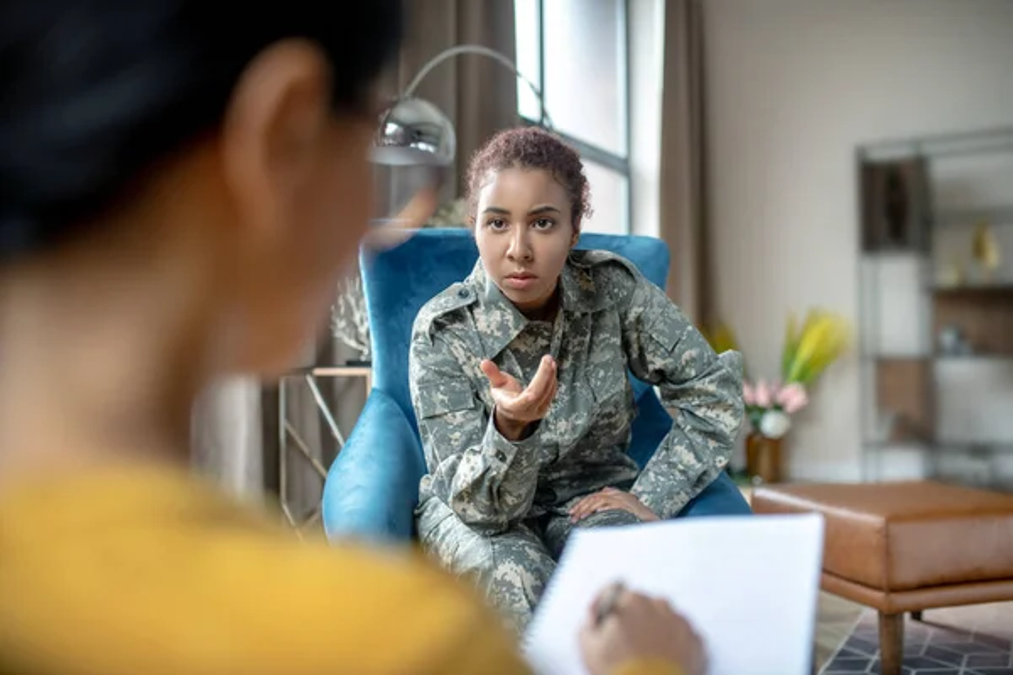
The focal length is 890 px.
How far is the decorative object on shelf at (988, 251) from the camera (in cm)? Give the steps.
Edge pixels: (982, 222), (987, 281)
Real size ≈ 28.5 cm
Size in pixels = sqrt((987 - 982)^2 + (281 - 222)^2) = 59 px
Depth = focal length * real size / size in pixels = 890 * 28.5 / 59 = 429.9 cm
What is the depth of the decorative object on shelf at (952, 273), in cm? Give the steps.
Edge pixels: (934, 274), (965, 274)
Real size ≈ 14.9 cm
Size in pixels = 965 - 934 = 31 px
Depth = focal length * real size / size in pixels = 890 * 14.9 / 31 = 427.8 cm
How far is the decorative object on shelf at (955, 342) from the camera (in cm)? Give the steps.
Edge pixels: (938, 346), (972, 346)
Real size ≈ 16.4 cm
Size in pixels = 972 - 938 = 34 px
Depth = focal length * real size / size in pixels = 890 * 16.4 / 34 = 429.3 cm
